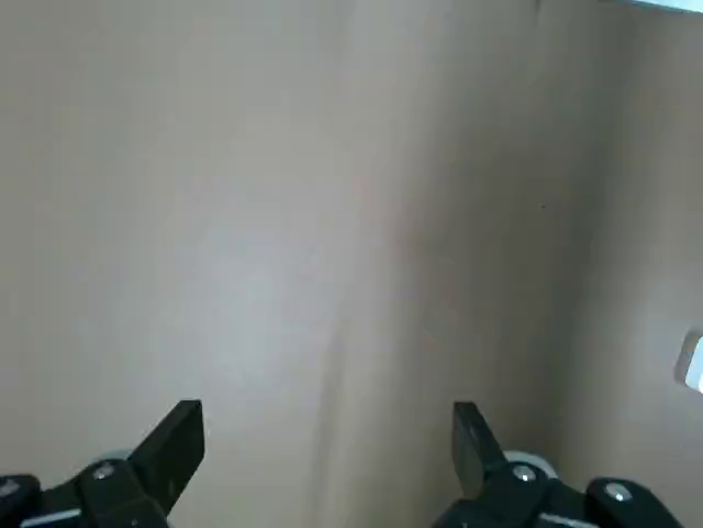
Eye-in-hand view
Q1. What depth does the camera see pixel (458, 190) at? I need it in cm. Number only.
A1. 62.9

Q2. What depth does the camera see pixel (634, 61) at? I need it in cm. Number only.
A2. 61.4

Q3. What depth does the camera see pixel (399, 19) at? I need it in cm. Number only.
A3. 60.1

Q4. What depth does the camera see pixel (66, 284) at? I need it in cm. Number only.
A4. 63.0

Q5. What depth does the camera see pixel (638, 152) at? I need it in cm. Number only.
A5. 62.8

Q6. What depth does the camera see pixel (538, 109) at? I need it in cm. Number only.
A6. 61.8

